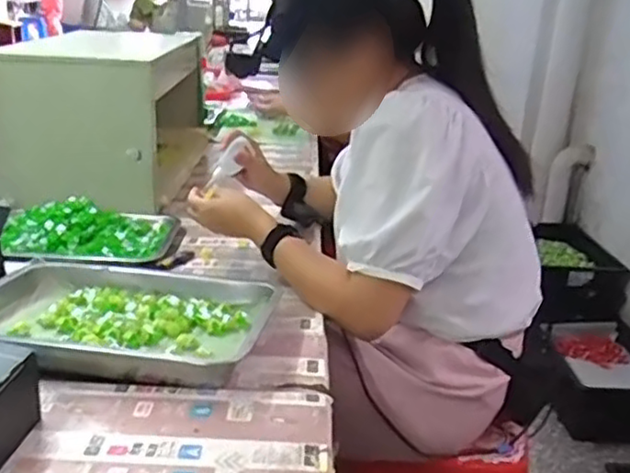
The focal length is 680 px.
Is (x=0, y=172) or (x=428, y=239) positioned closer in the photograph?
(x=428, y=239)

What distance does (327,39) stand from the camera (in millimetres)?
919

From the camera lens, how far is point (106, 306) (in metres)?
0.837

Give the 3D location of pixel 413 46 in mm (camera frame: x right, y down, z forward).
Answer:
(136, -261, 945)

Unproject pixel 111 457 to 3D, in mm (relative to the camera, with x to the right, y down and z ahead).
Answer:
(-175, 190, 581)

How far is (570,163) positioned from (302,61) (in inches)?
54.33

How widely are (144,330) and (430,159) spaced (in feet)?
1.303

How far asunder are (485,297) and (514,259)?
0.216 feet

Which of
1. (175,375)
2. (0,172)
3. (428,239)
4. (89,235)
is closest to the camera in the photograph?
(175,375)

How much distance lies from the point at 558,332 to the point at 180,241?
1.273 meters

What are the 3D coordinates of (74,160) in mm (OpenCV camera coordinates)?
(-411, -130, 1165)

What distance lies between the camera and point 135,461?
579 millimetres

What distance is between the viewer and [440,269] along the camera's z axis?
0.881 m

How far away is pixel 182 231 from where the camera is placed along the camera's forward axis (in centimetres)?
115.7

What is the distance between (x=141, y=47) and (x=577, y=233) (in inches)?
56.51

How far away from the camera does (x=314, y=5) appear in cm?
89.1

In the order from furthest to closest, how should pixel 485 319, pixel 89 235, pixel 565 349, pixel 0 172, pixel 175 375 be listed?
pixel 565 349, pixel 0 172, pixel 89 235, pixel 485 319, pixel 175 375

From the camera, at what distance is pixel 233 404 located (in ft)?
2.167

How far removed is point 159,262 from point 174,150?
560 millimetres

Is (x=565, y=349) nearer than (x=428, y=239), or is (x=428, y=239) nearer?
(x=428, y=239)

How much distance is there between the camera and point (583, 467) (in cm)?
166.8

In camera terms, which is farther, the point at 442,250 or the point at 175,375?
the point at 442,250

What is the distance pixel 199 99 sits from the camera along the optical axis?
1.613 metres
